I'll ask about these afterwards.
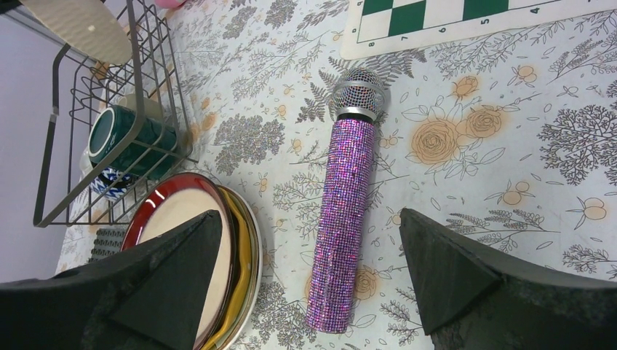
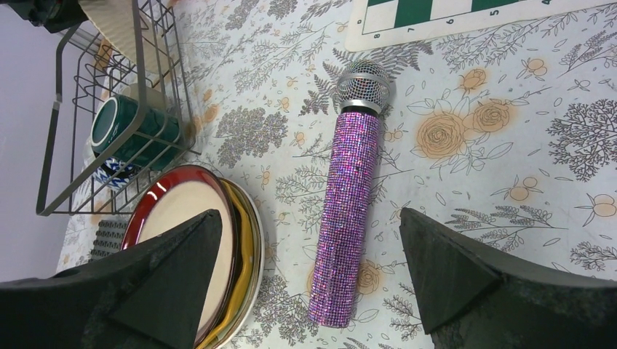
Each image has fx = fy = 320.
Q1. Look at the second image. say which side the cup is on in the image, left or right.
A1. Left

